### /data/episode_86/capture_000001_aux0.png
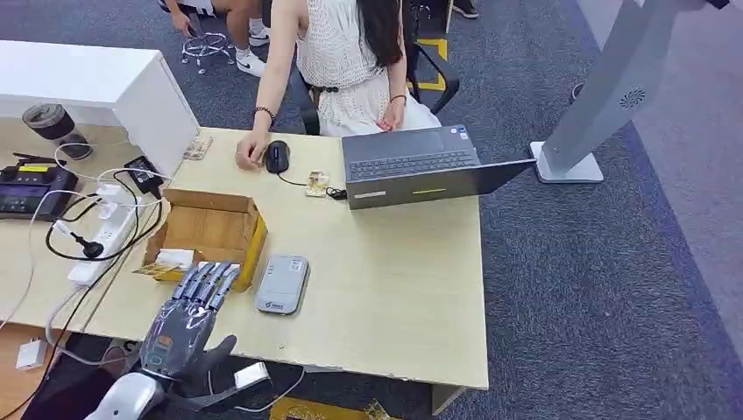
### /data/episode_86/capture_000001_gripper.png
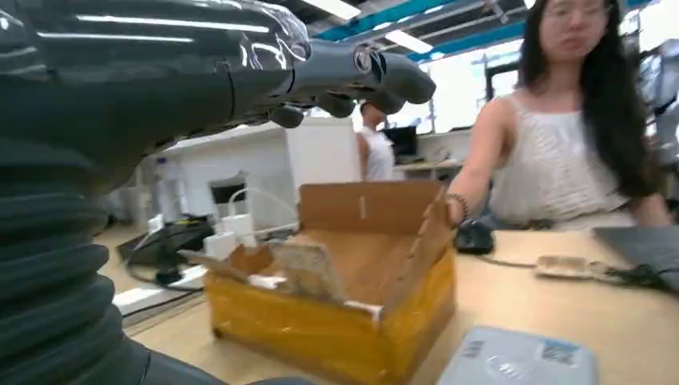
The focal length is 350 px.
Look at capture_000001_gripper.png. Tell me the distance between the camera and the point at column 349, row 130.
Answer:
29 inches
